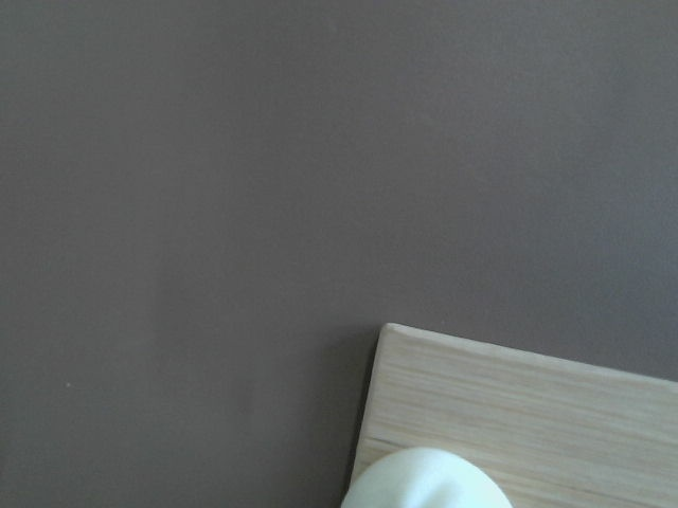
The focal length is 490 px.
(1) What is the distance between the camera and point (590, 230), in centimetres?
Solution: 19.5
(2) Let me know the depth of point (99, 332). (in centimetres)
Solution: 21.3
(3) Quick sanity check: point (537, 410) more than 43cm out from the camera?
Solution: no
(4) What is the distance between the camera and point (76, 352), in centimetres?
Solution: 21.3
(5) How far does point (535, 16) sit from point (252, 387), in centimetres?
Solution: 19.6
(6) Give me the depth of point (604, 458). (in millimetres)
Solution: 171
